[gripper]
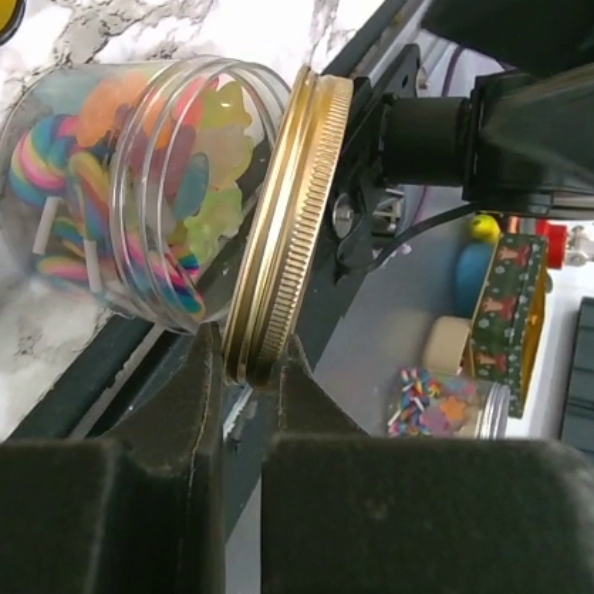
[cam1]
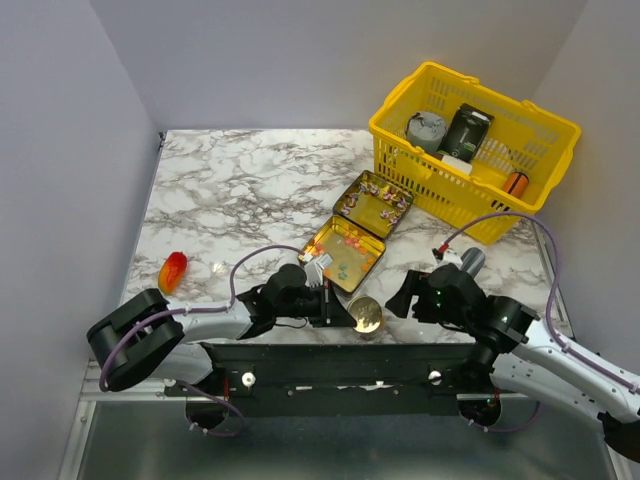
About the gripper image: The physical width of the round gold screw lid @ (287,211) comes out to 0.5 inches.
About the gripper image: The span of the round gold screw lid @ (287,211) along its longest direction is 2.9 inches.
